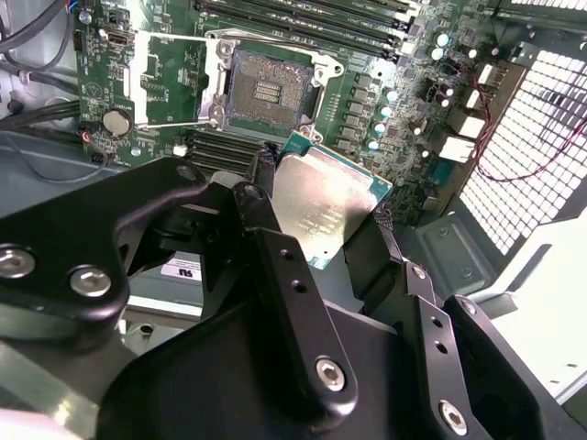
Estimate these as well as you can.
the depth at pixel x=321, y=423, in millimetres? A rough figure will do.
60 millimetres

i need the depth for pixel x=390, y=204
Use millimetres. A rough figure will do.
335 millimetres

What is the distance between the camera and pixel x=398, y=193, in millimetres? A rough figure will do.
328 millimetres

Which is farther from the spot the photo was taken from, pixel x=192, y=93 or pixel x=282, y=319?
pixel x=192, y=93

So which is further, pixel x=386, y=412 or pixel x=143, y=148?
pixel x=143, y=148

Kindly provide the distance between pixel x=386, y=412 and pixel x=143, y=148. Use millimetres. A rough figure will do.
293 millimetres

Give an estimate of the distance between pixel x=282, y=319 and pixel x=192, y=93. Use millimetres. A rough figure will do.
251 millimetres

